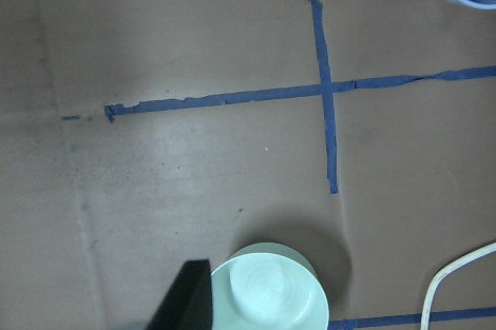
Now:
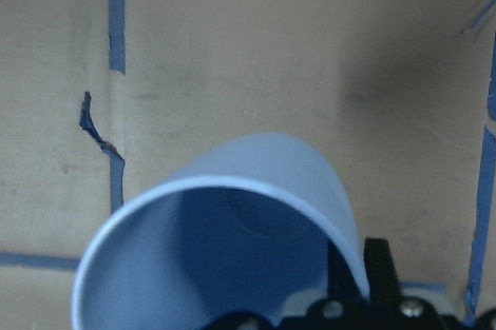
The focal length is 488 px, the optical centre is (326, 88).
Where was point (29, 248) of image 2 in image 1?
[259, 86]
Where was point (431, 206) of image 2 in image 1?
out of view
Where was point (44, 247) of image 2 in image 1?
[271, 83]
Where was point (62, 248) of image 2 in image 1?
[284, 81]
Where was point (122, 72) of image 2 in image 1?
out of view
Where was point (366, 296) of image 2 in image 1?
on the gripper
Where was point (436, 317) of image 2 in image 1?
on the gripper
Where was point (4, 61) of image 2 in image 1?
out of view
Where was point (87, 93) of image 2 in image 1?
out of view
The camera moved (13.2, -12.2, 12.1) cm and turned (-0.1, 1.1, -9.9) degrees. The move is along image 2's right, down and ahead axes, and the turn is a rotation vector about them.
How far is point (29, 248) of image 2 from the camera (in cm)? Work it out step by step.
Match in image 1: (259, 86)
Lens distortion: small
Without the rotation = (259, 86) rotated by (0.1, -1.1, 9.9) degrees = (251, 73)
Shift in x = 251 - 29 = 222 px
Pixels from centre = 251 - 326 = -75 px
Depth = (focal length × move right - pixels from centre × move ahead) / shift = (488 × 13.2 - (-75) × 12.1) / 222 = (6441.6 - (-907.5)) / 222 = 7349.1 / 222 = 33.1 cm
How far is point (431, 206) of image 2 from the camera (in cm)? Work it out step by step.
Match in image 1: out of view, so can't triangulate
Depth ≈ 31.4 cm
